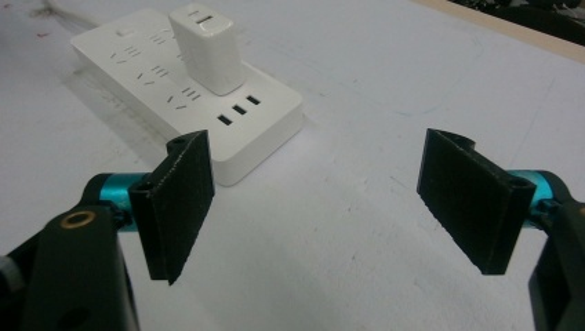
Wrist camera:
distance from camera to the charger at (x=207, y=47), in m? The camera is 0.197 m from the charger at (x=207, y=47).
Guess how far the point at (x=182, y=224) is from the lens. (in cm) The depth is 8.6 cm.
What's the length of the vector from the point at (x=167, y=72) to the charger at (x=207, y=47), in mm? approx 67 mm
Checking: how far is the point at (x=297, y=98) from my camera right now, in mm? Estimated at 227 mm.
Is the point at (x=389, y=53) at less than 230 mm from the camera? nope
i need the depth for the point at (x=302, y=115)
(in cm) The camera is 25.9 cm from the point at (x=302, y=115).
